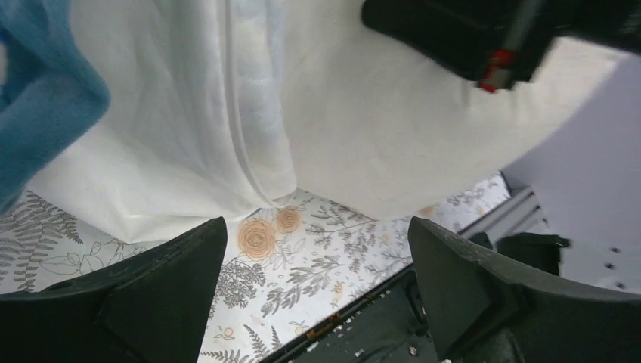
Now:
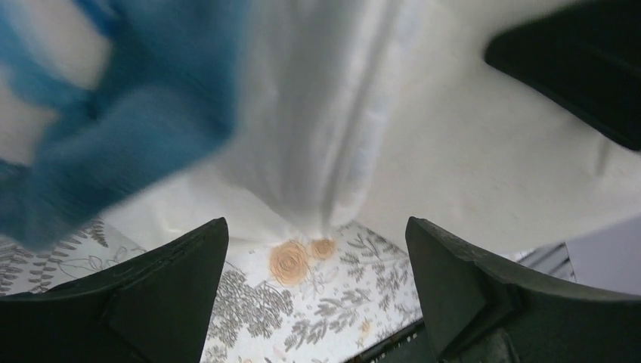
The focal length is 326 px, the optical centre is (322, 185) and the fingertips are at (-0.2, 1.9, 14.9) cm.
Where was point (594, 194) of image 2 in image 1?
[471, 122]
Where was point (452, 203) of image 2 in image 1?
[370, 154]
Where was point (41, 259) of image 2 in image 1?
[23, 261]
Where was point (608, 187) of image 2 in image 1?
[477, 113]
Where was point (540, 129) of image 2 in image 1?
[415, 76]
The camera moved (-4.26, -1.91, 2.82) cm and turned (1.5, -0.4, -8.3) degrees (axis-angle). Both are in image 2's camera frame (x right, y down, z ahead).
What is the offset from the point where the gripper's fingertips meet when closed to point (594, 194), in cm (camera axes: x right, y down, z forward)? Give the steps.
Match in image 1: (471, 122)
Lens distortion: small
Without the rotation = (471, 122) rotated by (-1.5, 0.4, 8.3) degrees = (480, 153)
Disparity in x = 480 - 594 = -114 px
Pixels from centre = 480 - 322 = 158 px
Depth = (focal length · move right - pixels from centre · move ahead) / disparity = (326 · (-4.26) - 158 · 2.82) / (-114) = (-1388.76 - 445.56) / (-114) = -1834.32 / (-114) = 16.1 cm
Right of the camera ≈ 13.7 cm
Down from the camera ≈ 0.5 cm
From the fingertips = (right, down, depth) - fingertips = (13.7, 0.5, 16.1) - (-0.2, 1.9, 14.9) = (13.9, -1.4, 1.2) cm
Would the fingertips close on that exact spot? no
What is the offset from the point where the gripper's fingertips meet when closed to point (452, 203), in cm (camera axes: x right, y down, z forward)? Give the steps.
Match in image 1: (370, 154)
Lens distortion: small
Without the rotation = (370, 154) rotated by (-1.5, 0.4, 8.3) degrees = (376, 170)
Disparity in x = 376 - 452 = -76 px
Pixels from centre = 376 - 322 = 54 px
Depth = (focal length · move right - pixels from centre · move ahead) / disparity = (326 · (-4.26) - 54 · 2.82) / (-76) = (-1388.76 - 152.28) / (-76) = -1541.04 / (-76) = 20.3 cm
Right of the camera = (x - centre x) · depth / focal length = (452 - 322) · 20.3 / 326 = 8.1 cm
Down from the camera = (y - centre y) · depth / focal length = (203 - 185) · 20.3 / 326 = 1.1 cm
From the fingertips = (right, down, depth) - fingertips = (8.1, 1.1, 20.3) - (-0.2, 1.9, 14.9) = (8.3, -0.8, 5.4) cm
Would the fingertips close on that exact spot? no
